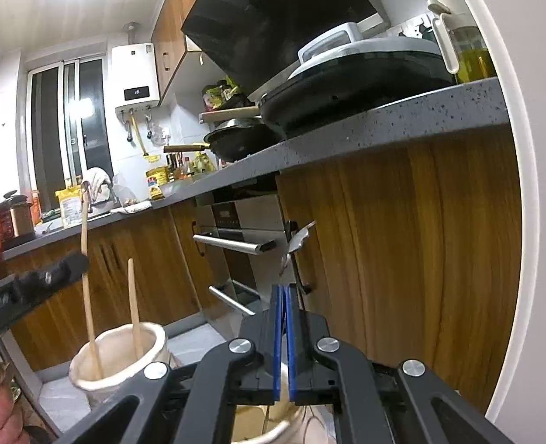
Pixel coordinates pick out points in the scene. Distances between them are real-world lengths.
**Question:** Now find how far the point at column 150, row 186 is from the point at column 446, row 379.
**Answer:** 185 cm.

**Question:** Which is the more distant of the point at column 211, row 359 and the point at column 212, row 303?
**Answer:** The point at column 212, row 303.

**Question:** Give the depth of the point at column 62, row 223 relative to the camera.
**Answer:** 145 cm.

**Question:** Between the point at column 278, row 417 and the point at column 446, row 379, which is at greater depth?
**Answer:** The point at column 446, row 379.

**Question:** Which one is closer to the lens, the point at column 150, row 186 or the point at column 119, row 234, in this image?
**Answer:** The point at column 119, row 234.

**Question:** Checking: how far is the point at column 278, row 417 from the point at column 62, row 223?
**Answer:** 199 cm.

**Question:** need distance the point at column 119, row 234 to the point at column 212, row 303
**Answer:** 62 cm.

